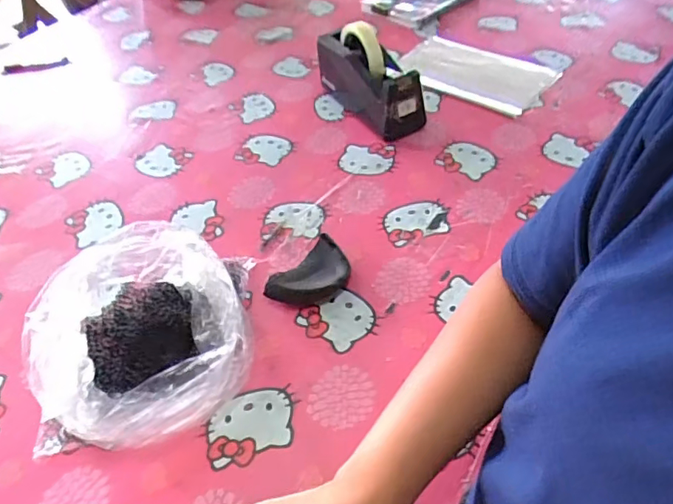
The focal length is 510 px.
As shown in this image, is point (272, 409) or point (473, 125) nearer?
point (272, 409)

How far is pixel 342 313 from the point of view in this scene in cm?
57.2

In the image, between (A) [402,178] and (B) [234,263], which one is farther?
(A) [402,178]

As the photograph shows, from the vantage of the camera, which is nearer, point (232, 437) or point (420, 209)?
point (232, 437)

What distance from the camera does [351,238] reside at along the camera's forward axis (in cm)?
64.5

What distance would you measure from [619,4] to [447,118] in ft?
1.713

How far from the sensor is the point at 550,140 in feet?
2.431

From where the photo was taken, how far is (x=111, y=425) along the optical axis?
1.455ft

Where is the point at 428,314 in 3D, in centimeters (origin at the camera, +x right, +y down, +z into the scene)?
(10.2, 6.9, 56.2)

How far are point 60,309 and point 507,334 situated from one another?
404 mm

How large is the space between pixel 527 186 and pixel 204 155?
0.482 meters

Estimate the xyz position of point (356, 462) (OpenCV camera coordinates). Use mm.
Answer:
(13, 139, 338)

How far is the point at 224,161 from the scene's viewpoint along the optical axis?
0.777 metres

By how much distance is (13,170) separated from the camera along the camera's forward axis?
81.7 cm

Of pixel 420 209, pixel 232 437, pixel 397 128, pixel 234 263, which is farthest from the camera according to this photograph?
pixel 397 128

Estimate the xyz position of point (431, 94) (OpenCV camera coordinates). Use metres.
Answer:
(0.157, -0.261, 0.847)

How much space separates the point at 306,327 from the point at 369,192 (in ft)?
0.755

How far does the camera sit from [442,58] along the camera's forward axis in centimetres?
92.0

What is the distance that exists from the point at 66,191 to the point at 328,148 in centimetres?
38.6

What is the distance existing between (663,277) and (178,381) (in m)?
0.399

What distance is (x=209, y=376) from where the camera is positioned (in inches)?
18.73

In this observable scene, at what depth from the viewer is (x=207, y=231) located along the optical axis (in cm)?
68.2

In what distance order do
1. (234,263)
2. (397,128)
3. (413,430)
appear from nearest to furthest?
(413,430) → (234,263) → (397,128)
